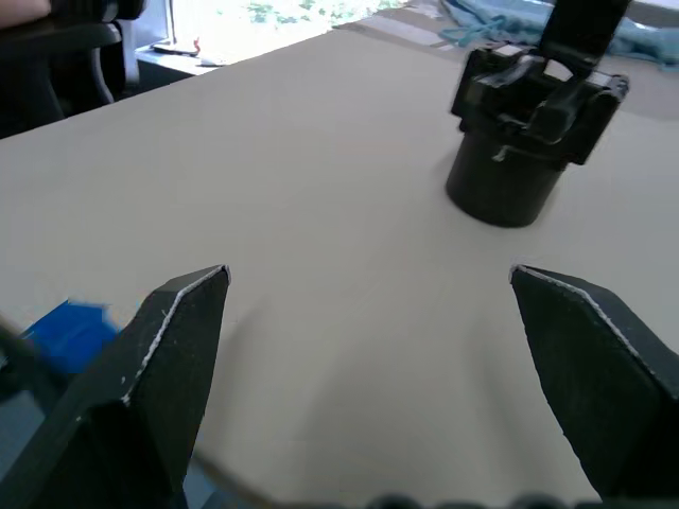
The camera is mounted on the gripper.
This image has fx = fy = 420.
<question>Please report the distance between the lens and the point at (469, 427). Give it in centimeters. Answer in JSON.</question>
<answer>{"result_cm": 11.4}</answer>
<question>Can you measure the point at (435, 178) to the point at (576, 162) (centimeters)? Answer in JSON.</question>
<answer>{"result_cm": 7.4}</answer>
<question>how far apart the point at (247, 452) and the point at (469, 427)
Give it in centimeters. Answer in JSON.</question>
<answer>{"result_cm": 6.0}</answer>
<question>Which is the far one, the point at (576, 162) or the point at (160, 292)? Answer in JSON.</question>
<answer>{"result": "point at (576, 162)"}</answer>
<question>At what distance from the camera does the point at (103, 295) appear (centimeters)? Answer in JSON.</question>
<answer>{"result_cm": 14.2}</answer>
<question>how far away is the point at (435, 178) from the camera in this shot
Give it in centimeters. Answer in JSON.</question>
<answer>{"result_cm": 22.9}</answer>
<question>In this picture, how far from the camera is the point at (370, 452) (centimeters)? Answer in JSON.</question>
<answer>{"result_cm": 11.1}</answer>
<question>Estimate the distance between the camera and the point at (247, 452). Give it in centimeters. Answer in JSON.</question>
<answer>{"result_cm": 10.8}</answer>
